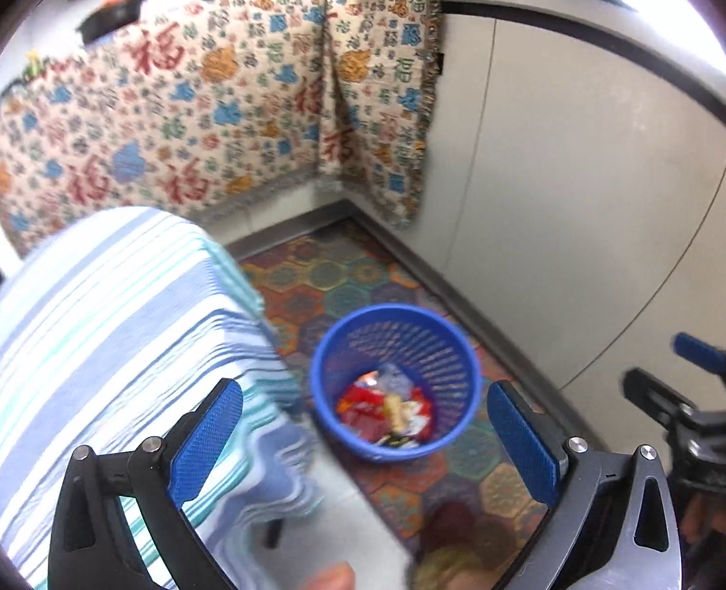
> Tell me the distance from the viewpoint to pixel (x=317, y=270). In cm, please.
I'd estimate 90.5 cm.
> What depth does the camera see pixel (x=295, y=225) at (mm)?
966 mm from the camera.
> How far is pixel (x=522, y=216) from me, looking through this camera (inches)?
That's 18.3 in.
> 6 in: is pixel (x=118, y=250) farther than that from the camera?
yep
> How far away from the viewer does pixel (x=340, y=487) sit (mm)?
About 497 mm from the camera.
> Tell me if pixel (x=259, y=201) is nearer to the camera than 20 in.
nope
